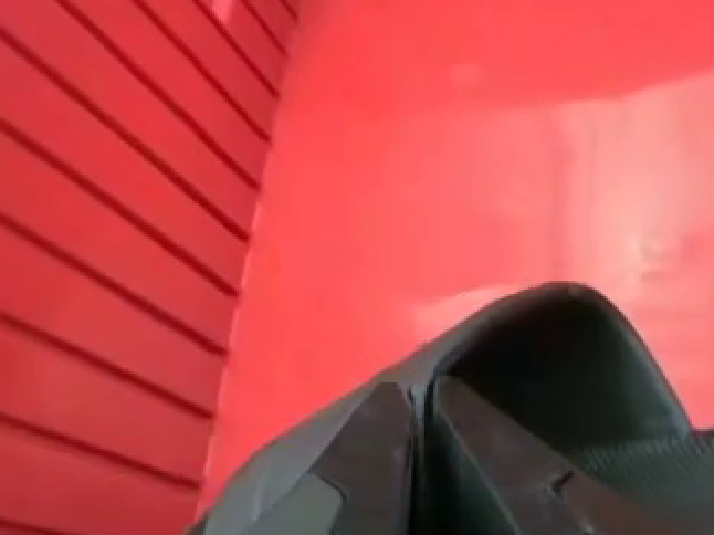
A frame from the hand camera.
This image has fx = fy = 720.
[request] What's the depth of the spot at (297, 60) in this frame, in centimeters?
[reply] 44.4 cm
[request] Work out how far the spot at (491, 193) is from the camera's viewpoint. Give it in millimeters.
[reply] 329 mm
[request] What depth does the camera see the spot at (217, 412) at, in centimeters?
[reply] 33.2 cm
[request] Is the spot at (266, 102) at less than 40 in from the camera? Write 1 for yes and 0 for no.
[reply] 1
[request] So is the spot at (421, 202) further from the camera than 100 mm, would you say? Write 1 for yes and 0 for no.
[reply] 1
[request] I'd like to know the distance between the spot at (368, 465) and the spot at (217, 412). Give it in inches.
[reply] 10.6 in
